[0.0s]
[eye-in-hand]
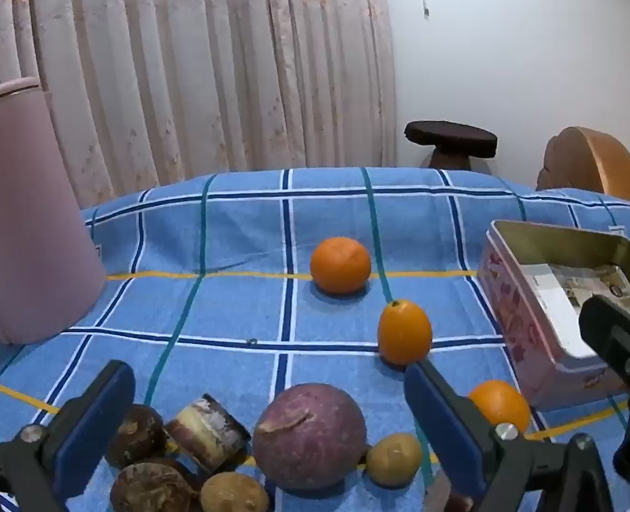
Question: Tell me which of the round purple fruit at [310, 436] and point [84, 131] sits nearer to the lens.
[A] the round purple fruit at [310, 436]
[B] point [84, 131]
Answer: A

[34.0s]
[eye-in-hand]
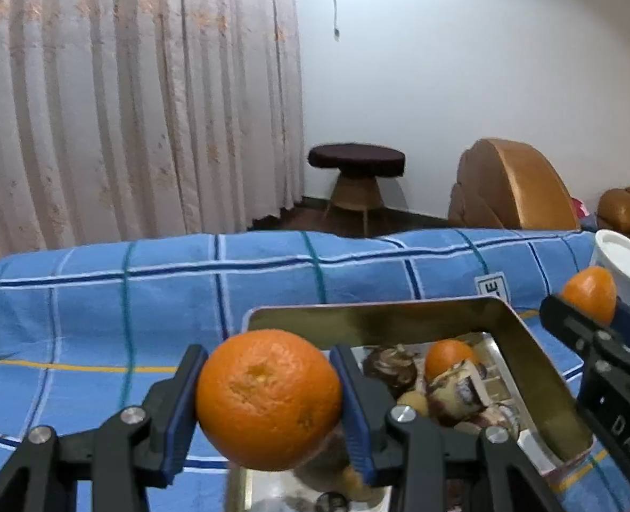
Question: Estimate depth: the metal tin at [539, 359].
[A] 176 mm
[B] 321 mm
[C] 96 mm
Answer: A

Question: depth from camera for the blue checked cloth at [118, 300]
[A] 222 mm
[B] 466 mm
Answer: A

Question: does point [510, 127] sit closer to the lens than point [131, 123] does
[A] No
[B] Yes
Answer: A

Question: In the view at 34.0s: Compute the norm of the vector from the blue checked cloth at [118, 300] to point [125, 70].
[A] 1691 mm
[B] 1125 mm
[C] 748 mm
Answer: B

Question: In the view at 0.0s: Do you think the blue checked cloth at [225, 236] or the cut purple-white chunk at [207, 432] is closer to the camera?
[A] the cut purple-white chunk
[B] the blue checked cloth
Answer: A

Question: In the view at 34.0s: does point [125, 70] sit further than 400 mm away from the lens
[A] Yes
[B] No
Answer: A

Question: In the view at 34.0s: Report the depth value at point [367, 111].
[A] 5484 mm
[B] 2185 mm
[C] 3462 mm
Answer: B

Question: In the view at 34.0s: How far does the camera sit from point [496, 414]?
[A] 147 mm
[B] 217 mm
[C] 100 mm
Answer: A

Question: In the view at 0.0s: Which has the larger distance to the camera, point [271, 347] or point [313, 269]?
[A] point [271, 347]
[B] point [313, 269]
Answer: B

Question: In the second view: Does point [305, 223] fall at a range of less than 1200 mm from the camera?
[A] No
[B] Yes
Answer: A

